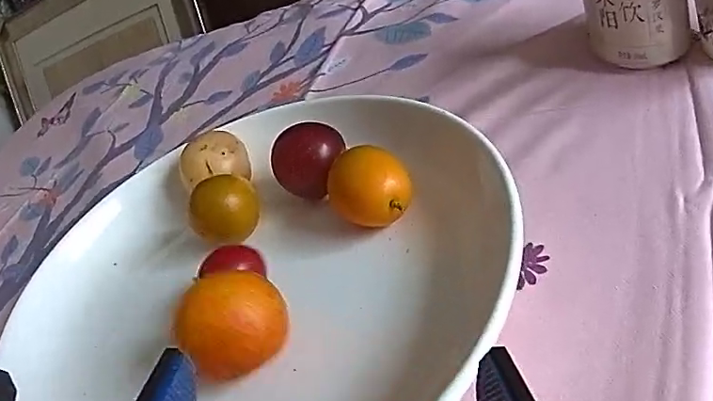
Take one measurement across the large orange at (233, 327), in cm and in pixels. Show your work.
Actual size ~ 4.0 cm
Edge pixels: (201, 278), (259, 365)
Size in pixels = sqrt((259 - 201)**2 + (365 - 278)**2) = 105 px
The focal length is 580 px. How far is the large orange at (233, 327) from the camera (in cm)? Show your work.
Depth = focal length * actual size / size in pixels = 580 * 4.0 / 105 = 22.1 cm
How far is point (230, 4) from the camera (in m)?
1.182
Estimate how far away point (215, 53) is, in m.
0.539
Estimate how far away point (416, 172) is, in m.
0.274
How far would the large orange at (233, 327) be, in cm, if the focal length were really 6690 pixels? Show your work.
Depth = focal length * actual size / size in pixels = 6690 * 4.0 / 105 = 254.9 cm
